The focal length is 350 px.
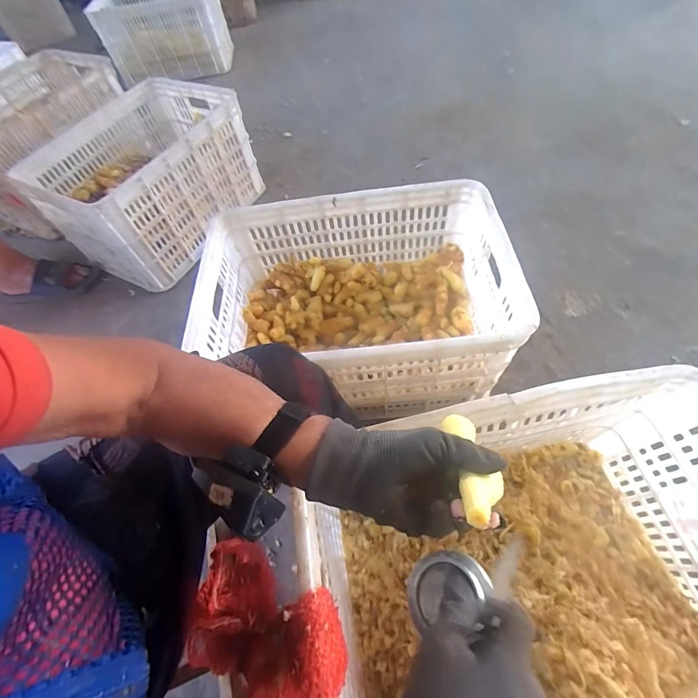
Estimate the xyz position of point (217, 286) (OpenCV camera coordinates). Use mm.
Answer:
(-243, -115, 648)

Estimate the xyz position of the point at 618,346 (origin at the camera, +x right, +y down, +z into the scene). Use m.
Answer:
(0.590, -0.006, 0.771)

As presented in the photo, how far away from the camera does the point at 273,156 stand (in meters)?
1.312

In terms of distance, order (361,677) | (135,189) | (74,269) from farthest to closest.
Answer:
1. (74,269)
2. (135,189)
3. (361,677)

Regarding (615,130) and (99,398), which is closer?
(99,398)

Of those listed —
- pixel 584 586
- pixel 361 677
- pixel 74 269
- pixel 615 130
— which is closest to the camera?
pixel 584 586

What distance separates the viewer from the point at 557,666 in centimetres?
35.9

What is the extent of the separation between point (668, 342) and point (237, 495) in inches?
36.56

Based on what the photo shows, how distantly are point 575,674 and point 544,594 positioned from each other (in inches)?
4.09

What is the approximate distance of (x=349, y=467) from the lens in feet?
0.834

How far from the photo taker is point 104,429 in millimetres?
264

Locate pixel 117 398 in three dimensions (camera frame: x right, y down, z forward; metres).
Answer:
(-0.168, 0.036, 0.256)

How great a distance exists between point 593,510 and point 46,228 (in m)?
1.634

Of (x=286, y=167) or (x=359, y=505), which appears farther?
(x=286, y=167)

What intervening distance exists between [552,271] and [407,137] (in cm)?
69.2

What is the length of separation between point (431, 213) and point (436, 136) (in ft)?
2.222

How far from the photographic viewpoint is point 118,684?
0.204m

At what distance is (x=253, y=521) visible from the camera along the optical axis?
0.224m

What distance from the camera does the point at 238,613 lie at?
371 millimetres

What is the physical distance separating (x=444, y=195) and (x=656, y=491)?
0.598 metres

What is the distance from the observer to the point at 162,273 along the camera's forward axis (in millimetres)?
954

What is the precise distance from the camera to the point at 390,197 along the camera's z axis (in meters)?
0.674
